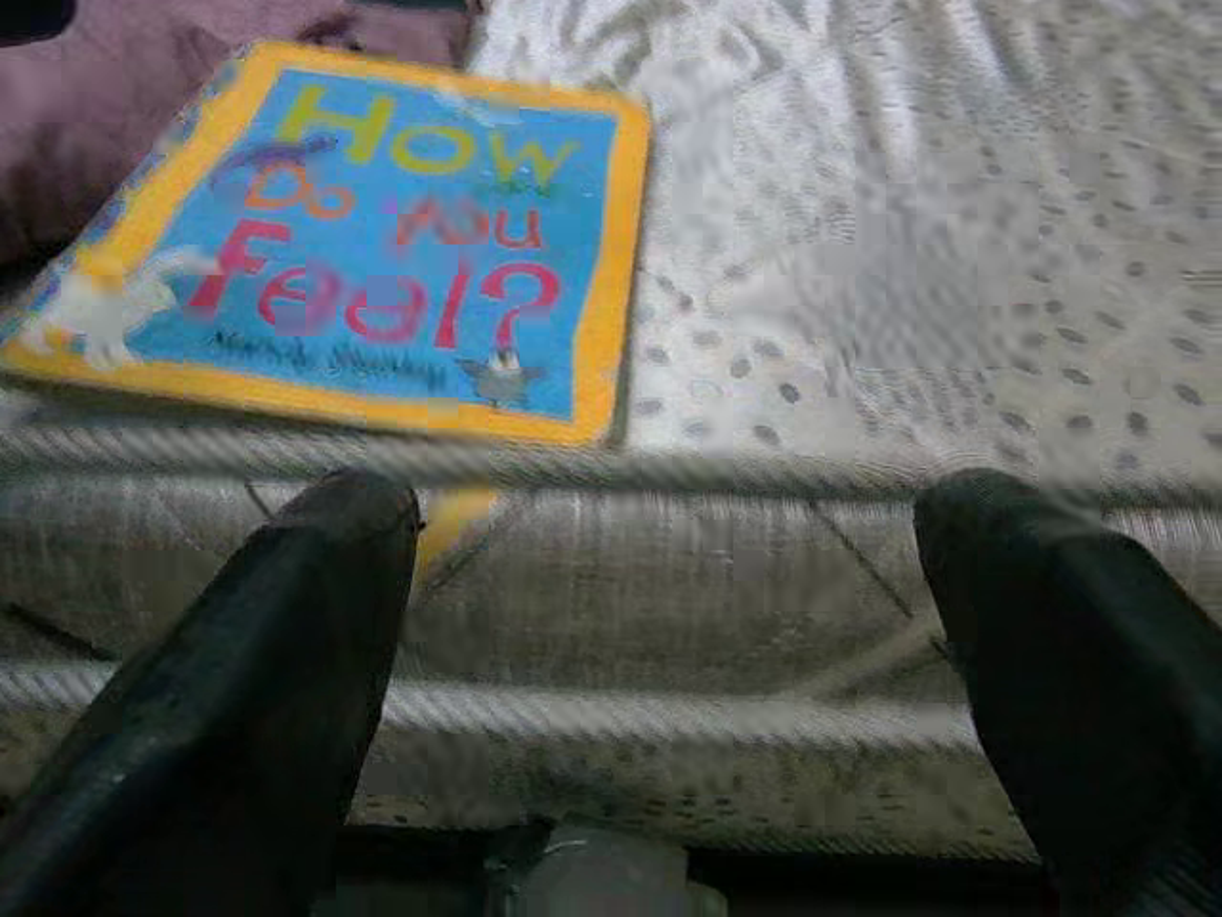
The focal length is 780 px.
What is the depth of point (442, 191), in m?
0.274
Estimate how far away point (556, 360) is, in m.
0.228
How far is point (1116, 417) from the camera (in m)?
0.218
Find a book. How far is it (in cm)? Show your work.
Pixel: (361, 249)
Edge pixels: (109, 202), (630, 281)
Size in pixels = √((630 - 109)² + (281 - 202)²) = 527 px
True size ≈ 17.0 cm
Depth = focal length × true size / size in pixels = 780 × 17.0 / 527 = 25.2 cm
